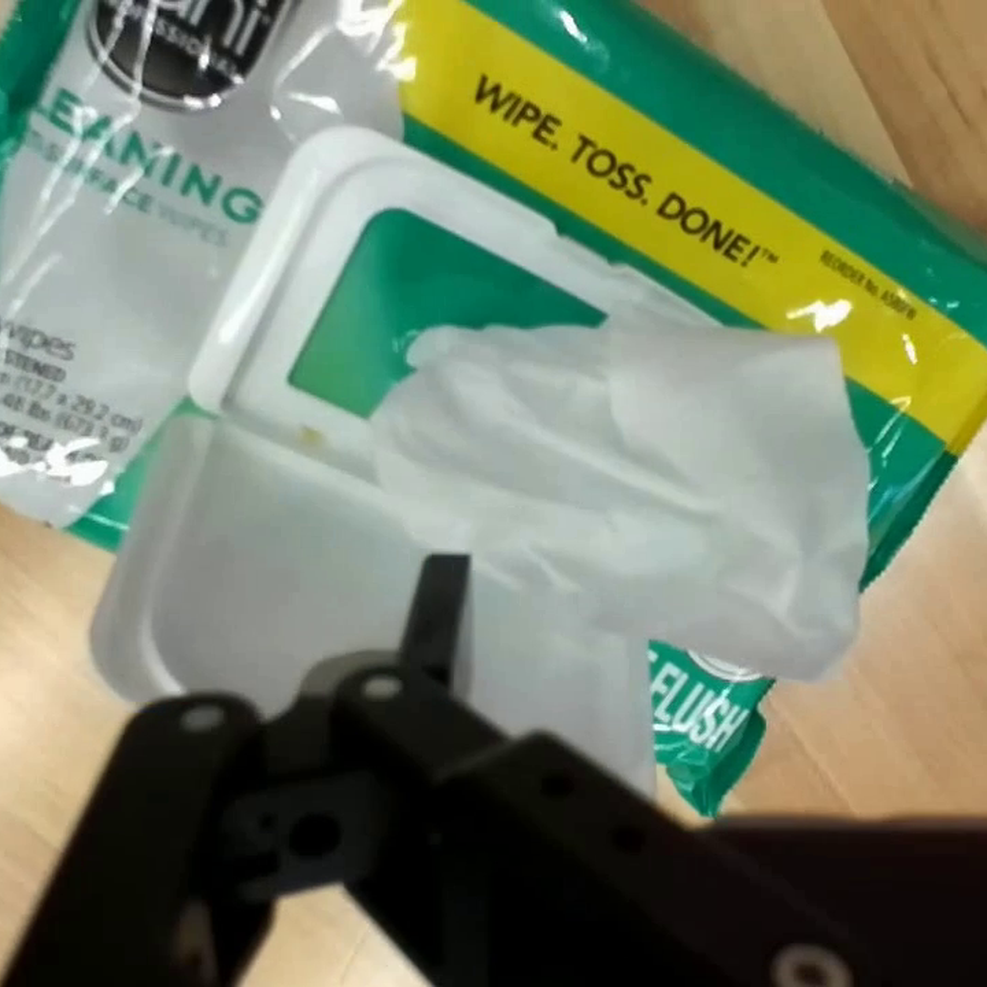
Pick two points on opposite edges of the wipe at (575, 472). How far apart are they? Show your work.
True span ~ 8.7 cm
Edges: (376, 441), (863, 517)
Span in pixels = sqrt((863 - 376)**2 + (517 - 441)**2) = 493 px
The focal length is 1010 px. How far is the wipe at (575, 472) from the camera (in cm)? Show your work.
Distance = focal length * true span / span in pixels = 1010 * 8.7 / 493 = 17.8 cm
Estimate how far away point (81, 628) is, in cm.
26.3
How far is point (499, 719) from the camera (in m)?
0.190
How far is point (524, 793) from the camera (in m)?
0.091
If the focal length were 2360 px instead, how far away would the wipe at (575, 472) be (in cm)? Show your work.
Distance = focal length * true span / span in pixels = 2360 * 8.7 / 493 = 41.6 cm
